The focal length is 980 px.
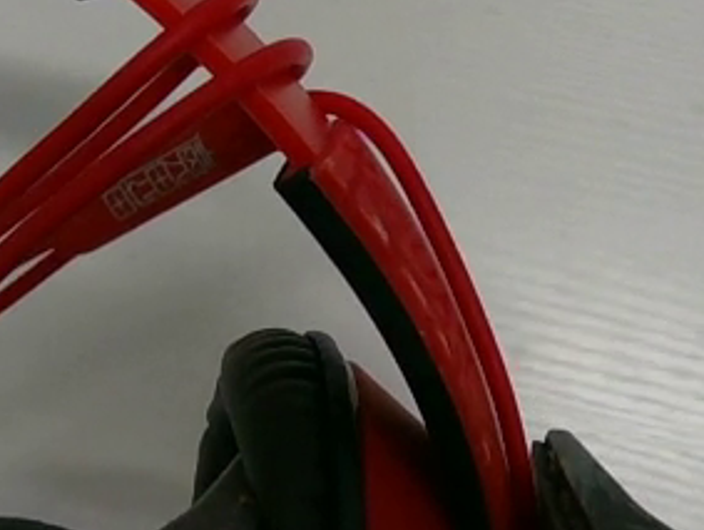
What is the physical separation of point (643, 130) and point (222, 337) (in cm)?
13.9

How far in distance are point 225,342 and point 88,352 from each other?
40mm

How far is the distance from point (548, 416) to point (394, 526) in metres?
0.172

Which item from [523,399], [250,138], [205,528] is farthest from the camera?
[523,399]

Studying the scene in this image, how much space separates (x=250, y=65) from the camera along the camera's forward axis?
0.369 ft

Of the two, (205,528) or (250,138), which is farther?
(250,138)

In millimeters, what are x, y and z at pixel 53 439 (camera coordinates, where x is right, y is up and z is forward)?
(-87, -51, 291)

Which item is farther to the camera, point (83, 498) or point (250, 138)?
point (83, 498)

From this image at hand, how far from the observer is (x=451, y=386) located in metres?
0.119

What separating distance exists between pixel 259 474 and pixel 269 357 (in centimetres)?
2.5

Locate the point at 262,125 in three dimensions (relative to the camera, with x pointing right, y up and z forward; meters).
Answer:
(-0.010, 0.016, 0.115)

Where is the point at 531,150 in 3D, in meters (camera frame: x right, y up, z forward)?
(0.053, 0.034, 0.289)

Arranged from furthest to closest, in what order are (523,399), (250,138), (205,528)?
(523,399)
(250,138)
(205,528)

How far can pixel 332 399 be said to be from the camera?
12.8cm

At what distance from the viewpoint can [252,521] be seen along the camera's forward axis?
4.15 inches

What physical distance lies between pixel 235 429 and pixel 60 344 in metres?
0.176

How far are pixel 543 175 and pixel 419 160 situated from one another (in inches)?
1.46

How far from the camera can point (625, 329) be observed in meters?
0.282

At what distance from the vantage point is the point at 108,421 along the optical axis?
29.0 centimetres

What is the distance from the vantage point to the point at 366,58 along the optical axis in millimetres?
295

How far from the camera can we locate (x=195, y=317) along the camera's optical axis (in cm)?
29.1

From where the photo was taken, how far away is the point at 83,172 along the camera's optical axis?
13.1 centimetres

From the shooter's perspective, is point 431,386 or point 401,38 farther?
point 401,38
